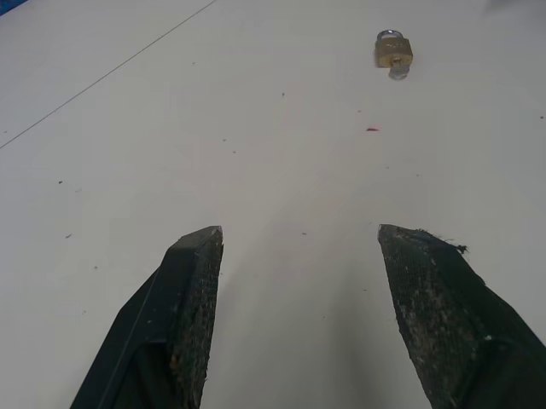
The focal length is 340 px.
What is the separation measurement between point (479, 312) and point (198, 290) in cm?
5.6

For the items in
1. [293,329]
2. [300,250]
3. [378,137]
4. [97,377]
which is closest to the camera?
[97,377]

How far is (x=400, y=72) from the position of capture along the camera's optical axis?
0.241 metres

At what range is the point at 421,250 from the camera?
0.078m

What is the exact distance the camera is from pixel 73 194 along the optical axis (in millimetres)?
210

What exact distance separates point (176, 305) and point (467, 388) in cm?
5.7

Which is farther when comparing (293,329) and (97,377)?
(293,329)

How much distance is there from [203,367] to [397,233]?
2.44 inches

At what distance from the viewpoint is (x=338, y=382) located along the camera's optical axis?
4.66 inches

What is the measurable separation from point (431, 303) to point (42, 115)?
31.9 centimetres

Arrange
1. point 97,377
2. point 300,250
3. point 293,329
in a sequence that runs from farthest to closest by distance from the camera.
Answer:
1. point 300,250
2. point 293,329
3. point 97,377

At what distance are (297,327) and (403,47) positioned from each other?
0.684 ft

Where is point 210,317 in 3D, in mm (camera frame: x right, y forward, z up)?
(-16, 85, -28)

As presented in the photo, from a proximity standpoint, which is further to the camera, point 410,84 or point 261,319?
point 410,84

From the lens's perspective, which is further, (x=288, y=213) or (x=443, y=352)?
(x=288, y=213)

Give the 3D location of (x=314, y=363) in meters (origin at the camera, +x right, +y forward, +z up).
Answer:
(0.015, 0.126, -0.058)

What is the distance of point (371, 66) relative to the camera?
253 mm

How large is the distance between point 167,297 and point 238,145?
0.163 m

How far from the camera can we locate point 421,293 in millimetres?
77

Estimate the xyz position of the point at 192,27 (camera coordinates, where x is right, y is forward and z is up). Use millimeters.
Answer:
(-82, 336, 184)

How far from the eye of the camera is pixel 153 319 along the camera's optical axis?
6.2 cm

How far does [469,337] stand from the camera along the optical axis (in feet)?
0.199

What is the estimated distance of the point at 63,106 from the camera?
27.9 cm
